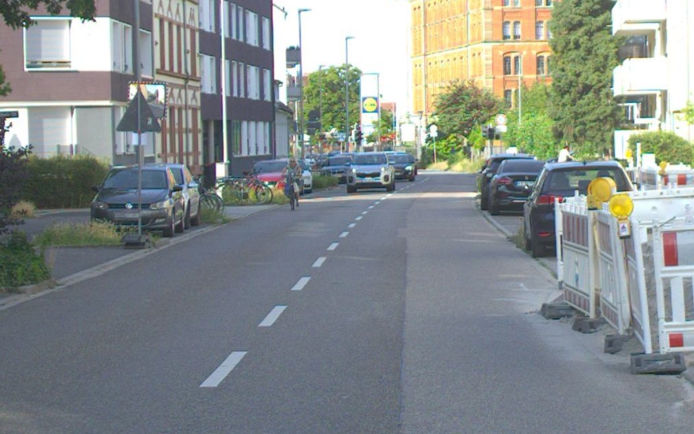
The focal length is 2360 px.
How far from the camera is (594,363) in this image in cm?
1780

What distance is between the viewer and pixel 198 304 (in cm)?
2498

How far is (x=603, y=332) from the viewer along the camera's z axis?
20788 millimetres

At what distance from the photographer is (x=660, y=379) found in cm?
1664

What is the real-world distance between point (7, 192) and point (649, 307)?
12814 millimetres

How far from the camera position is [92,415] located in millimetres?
14600

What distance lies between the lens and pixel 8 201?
3030 centimetres

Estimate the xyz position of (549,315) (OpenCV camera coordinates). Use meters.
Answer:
(1.98, 0.96, 23.10)

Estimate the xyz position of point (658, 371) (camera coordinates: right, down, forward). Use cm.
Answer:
(225, 111, 1700)

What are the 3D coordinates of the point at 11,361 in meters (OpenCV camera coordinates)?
(-2.65, 1.13, 18.74)

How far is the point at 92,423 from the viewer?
14112mm

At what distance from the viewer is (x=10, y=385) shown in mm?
16705

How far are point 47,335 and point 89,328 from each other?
728 millimetres

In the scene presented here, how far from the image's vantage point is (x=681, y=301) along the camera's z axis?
2064 cm
